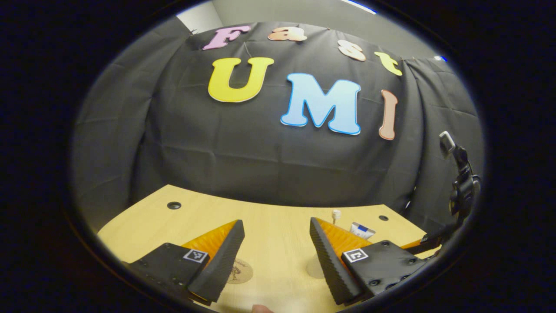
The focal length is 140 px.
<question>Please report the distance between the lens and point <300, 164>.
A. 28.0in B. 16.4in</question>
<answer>A.</answer>
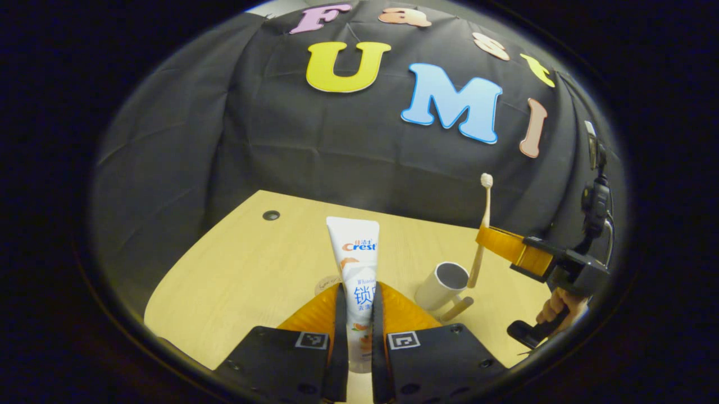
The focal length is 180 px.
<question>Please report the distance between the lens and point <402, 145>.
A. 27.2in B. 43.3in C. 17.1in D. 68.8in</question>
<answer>A.</answer>
